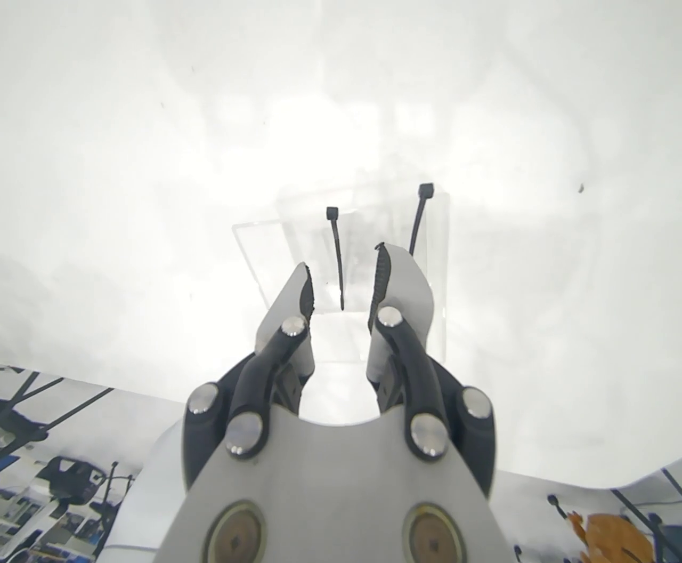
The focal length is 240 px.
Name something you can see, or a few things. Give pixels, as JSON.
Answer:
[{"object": "shorter-looking tie", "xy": [338, 250]}, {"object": "small clear plastic holder", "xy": [256, 250]}]

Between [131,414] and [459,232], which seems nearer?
[459,232]

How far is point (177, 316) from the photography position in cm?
20.9

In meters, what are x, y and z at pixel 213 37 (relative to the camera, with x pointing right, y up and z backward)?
(-0.062, 0.097, -0.102)

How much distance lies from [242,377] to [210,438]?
1.5 cm

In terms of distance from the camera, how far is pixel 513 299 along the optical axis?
0.150 meters

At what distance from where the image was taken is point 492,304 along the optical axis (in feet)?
0.504

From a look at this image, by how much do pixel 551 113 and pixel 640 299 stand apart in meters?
0.123

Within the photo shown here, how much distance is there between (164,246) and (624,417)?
376mm

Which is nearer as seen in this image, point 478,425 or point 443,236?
point 478,425

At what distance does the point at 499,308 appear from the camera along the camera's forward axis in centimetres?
15.5

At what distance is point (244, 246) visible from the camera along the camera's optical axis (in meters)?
0.160

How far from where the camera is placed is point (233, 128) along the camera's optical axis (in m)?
0.121

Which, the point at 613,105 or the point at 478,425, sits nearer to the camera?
the point at 478,425

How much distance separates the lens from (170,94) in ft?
0.381

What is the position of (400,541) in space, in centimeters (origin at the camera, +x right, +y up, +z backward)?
(0.8, -5.0, -4.3)

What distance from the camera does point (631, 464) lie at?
0.720 feet

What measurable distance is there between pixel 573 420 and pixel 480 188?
0.221 m
